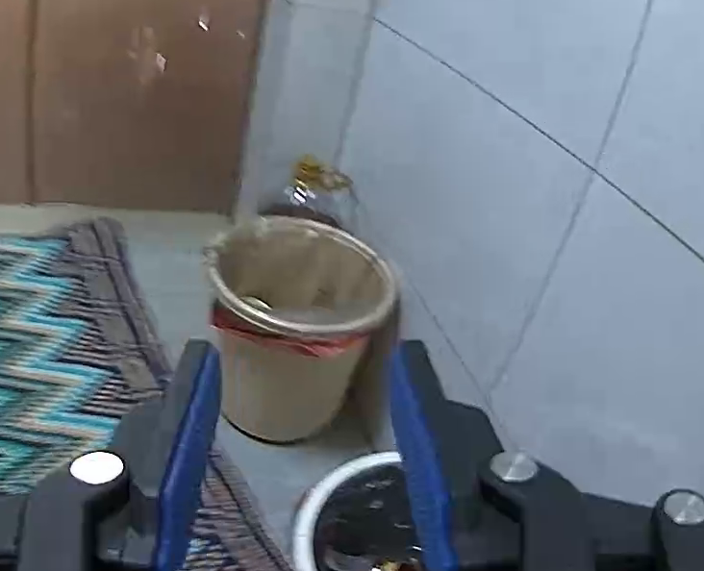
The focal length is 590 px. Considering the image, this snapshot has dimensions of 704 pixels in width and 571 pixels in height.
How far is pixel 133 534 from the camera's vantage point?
0.071m

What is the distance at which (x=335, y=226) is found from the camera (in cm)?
105.4

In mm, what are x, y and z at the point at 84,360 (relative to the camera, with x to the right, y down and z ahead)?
(-176, 55, 363)

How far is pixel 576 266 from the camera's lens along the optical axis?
54.0 centimetres

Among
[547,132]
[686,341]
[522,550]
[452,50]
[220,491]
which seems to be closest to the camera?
[522,550]

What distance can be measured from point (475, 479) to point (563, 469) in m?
0.534

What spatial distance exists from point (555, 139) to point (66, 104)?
0.928 meters

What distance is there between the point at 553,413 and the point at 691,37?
37.7 cm

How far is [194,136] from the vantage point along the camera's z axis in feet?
3.830

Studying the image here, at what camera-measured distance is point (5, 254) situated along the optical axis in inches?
16.32

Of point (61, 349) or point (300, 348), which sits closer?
point (61, 349)

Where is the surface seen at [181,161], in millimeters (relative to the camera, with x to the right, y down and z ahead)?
(-361, -260, 1193)

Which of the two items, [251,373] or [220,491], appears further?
[251,373]

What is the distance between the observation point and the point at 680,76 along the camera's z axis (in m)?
0.404

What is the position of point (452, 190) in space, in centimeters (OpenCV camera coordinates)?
(13.0, -11.9, 74.4)

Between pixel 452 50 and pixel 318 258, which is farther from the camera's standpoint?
pixel 318 258

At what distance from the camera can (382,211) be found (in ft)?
3.078

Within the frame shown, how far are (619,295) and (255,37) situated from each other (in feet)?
2.883

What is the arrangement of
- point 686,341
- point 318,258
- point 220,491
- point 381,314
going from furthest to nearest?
point 318,258, point 381,314, point 686,341, point 220,491

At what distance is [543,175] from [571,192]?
4.8 centimetres

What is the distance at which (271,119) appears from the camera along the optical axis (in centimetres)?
103.8

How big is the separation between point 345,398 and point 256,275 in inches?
10.97

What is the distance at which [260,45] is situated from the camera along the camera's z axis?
108.8 cm
